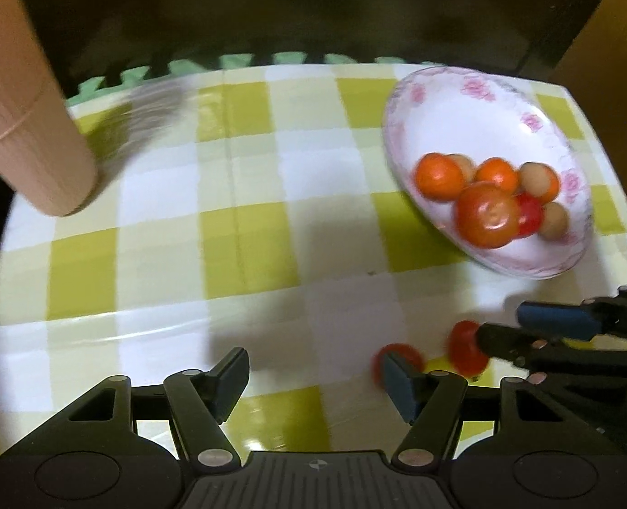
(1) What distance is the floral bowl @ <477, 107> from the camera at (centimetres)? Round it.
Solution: The distance from the camera to the floral bowl @ <477, 107> is 25cm.
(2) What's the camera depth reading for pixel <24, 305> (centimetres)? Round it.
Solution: The camera depth at pixel <24, 305> is 16cm.
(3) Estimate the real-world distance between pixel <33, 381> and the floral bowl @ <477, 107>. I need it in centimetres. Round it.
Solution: Pixel <33, 381> and the floral bowl @ <477, 107> sit about 39cm from each other.
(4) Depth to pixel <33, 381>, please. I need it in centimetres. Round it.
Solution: The distance between the camera and pixel <33, 381> comes out to 15cm.
